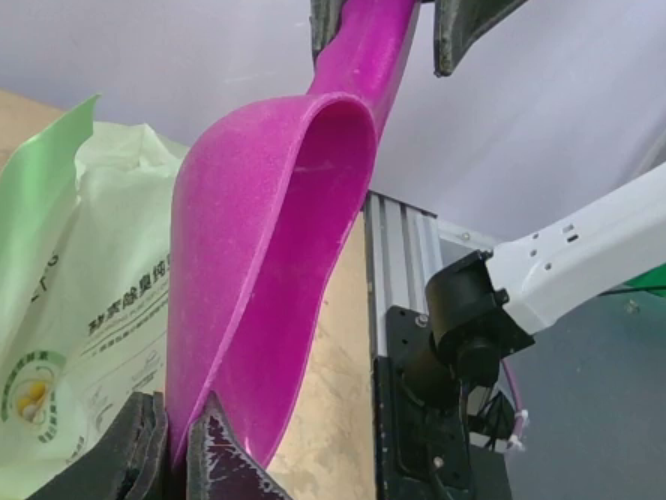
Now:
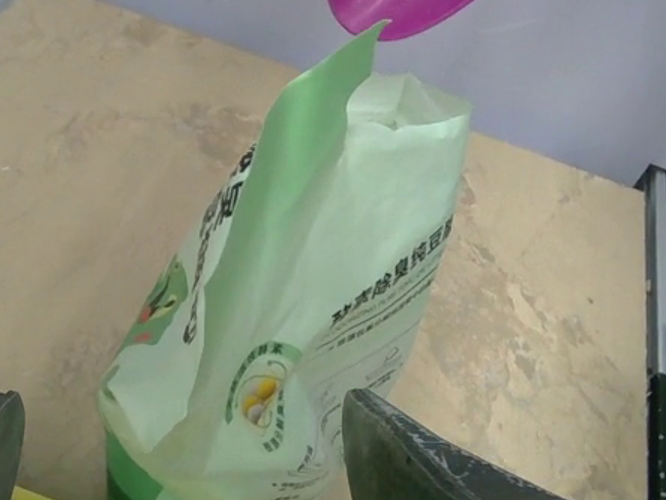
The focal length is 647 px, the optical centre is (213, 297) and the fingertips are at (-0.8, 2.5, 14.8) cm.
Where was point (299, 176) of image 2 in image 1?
[36, 214]
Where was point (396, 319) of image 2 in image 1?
[149, 325]
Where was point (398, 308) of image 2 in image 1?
[149, 316]
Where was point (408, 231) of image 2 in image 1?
[148, 252]
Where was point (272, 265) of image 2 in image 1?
[20, 283]
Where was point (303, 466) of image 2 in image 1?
[77, 453]
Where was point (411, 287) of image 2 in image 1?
[157, 298]
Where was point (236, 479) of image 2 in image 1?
[15, 471]
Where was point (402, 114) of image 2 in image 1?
[144, 156]
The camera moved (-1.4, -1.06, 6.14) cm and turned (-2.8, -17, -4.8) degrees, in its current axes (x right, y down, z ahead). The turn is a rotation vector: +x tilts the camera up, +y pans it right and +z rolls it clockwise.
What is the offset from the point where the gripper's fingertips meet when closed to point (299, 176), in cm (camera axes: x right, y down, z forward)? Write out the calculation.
Match in image 1: (36, 214)
Lens distortion: small
With the camera's turn undone = (36, 214) rotated by (2.8, 17, 4.8) degrees = (240, 179)
Parallax in x = 240 - 299 = -59 px
Pixels from centre = 240 - 213 = 27 px
Depth = (focal length · move right - pixels from centre · move ahead) / parallax = (647 · (-1.4) - 27 · 6.14) / (-59) = (-905.8 - 165.78) / (-59) = -1071.58 / (-59) = 18.2 cm
Right of the camera = (x - centre x) · depth / focal length = (299 - 213) · 18.2 / 647 = 2.4 cm
Down from the camera = (y - centre y) · depth / focal length = (176 - 297) · 18.2 / 647 = -3.4 cm
Offset = (right, down, depth) - fingertips = (2.4, -3.4, 18.2) - (-0.8, 2.5, 14.8) = (3.2, -5.9, 3.4) cm
Between the fingers? no
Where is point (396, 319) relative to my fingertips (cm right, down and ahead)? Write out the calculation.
Match in image 1: (149, 325)
Lens distortion: small
With the camera's turn undone = (149, 325) rotated by (2.8, 17, 4.8) degrees = (342, 296)
Parallax in x = 342 - 396 = -54 px
Pixels from centre = 342 - 213 = 129 px
Depth = (focal length · move right - pixels from centre · move ahead) / parallax = (647 · (-1.4) - 129 · 6.14) / (-54) = (-905.8 - 792.06) / (-54) = -1697.86 / (-54) = 31.4 cm
Right of the camera = (x - centre x) · depth / focal length = (396 - 213) · 31.4 / 647 = 8.9 cm
Down from the camera = (y - centre y) · depth / focal length = (319 - 297) · 31.4 / 647 = 1.1 cm
Offset = (right, down, depth) - fingertips = (8.9, 1.1, 31.4) - (-0.8, 2.5, 14.8) = (9.7, -1.4, 16.6) cm
Between the fingers? no
